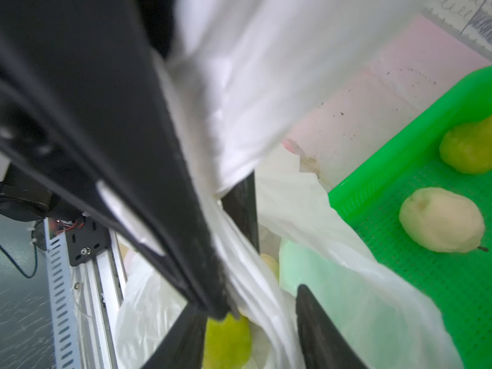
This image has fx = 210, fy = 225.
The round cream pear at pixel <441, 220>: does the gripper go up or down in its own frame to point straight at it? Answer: Down.
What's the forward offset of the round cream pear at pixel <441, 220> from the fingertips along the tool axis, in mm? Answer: 124 millimetres.
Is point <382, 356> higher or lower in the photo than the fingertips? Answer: Lower.
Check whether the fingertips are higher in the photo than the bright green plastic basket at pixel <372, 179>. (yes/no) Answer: No.
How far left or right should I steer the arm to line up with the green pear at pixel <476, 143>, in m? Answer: 0.279 metres to the right.
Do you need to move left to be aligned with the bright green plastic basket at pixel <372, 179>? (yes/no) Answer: No.
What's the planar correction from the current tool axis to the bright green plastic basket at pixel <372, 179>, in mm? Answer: 144 millimetres to the right, 20 millimetres down.
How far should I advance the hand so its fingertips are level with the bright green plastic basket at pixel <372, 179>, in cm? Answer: 15.8 centimetres.
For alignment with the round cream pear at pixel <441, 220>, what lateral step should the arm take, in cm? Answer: 21.1 centimetres to the right.
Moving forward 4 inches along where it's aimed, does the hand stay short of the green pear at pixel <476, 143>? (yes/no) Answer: Yes.
